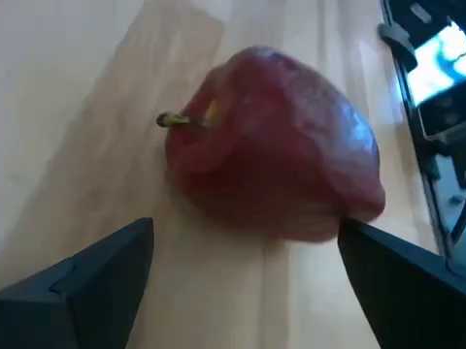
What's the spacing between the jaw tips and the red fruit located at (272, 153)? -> around 0.031 m
